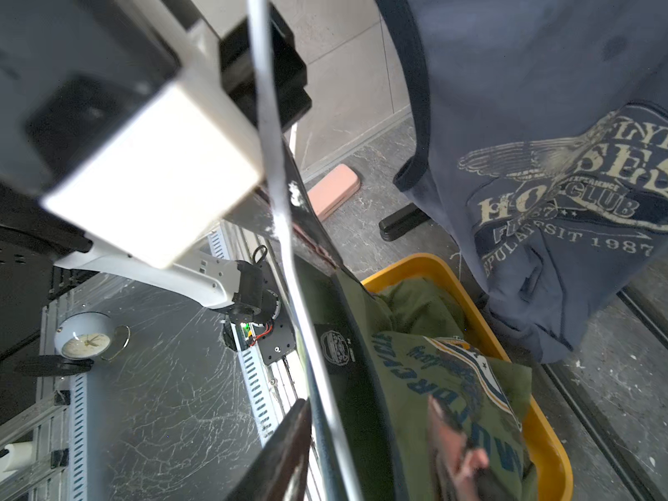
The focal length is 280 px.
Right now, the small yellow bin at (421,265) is 39 cm from the gripper tips.
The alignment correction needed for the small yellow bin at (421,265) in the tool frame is 8 cm right and 15 cm down.
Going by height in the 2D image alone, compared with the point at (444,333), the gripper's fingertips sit lower.
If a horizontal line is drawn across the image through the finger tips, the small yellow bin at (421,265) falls above it.
